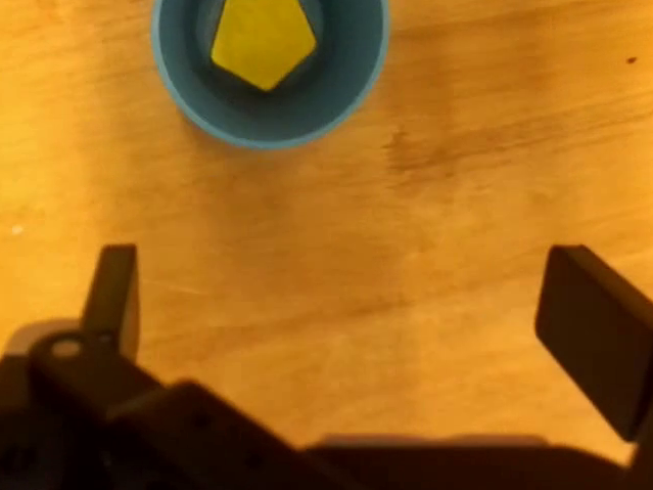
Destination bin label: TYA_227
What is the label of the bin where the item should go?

The item should go to the bin labeled TYA_227.

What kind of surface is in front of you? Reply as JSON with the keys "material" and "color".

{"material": "wood", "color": "light orange-brown"}

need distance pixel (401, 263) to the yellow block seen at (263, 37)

4.8 inches

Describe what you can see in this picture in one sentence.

A yellow pentagon-shaped object sits inside a round blue container on a wooden surface, with dark gripper fingers spread apart in the foreground.

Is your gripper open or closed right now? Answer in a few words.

It is open.

